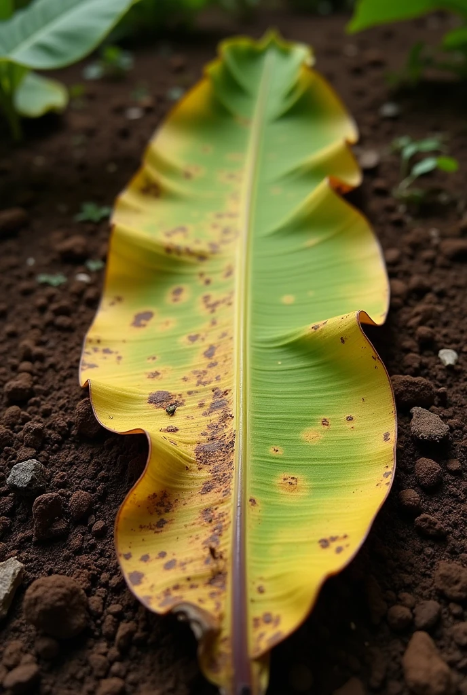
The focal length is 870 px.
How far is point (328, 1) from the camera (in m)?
1.330
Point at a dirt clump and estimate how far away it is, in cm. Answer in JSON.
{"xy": [56, 606], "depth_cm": 62.5}
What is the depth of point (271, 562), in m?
0.620
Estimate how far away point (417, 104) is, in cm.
103.2
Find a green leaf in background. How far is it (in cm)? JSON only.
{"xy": [39, 96], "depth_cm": 103.5}
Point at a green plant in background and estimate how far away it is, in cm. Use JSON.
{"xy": [419, 165], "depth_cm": 88.9}
